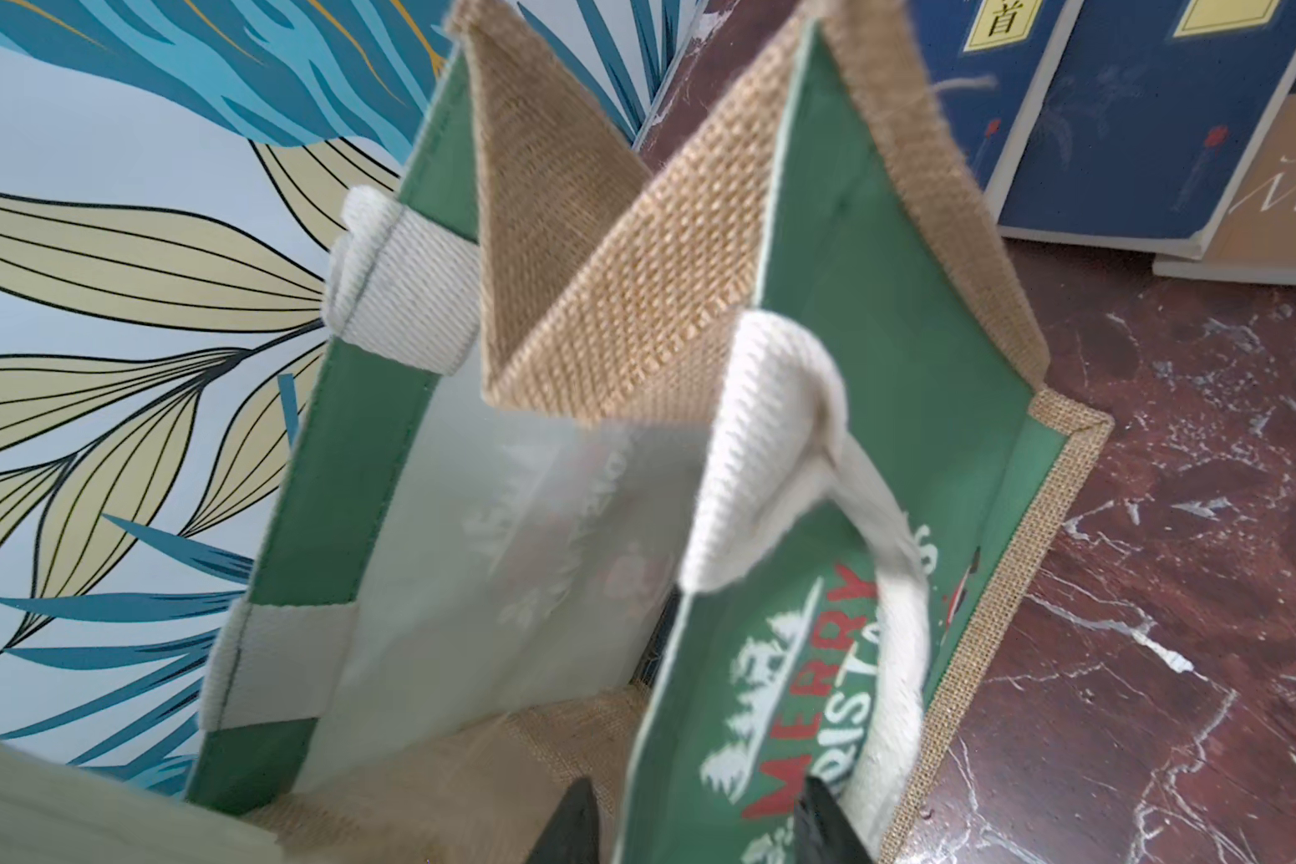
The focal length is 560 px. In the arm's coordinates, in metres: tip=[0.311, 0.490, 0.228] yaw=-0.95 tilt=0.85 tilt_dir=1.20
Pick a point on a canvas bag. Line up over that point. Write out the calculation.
Canvas bag: pixel (793, 301)
Going straight down, the gripper lands at: (931, 685)
Error right in the image ≈ 0.029 m (measured in the arm's xy plane; from this camera angle, the point appears left of the landing spot)
Error up in the image ≈ 0.068 m
Image right, in the arm's axes = (cos(yaw), sin(yaw)) = (cos(-0.95), sin(-0.95)) = (0.582, -0.813)
Image up, in the arm's axes = (-sin(yaw), cos(yaw)) = (0.813, 0.582)
Move = error right × image right + error up × image up = 0.029 × (0.582, -0.813) + 0.068 × (0.813, 0.582) = (0.072, 0.016) m
Target = tip + move = (0.311, 0.490) + (0.072, 0.016) = (0.383, 0.506) m
Length of the move = √(0.072² + 0.016²) = 0.074 m
Lined up to begin with (within 0.02 m)? 0.074 ≥ 0.02, so no
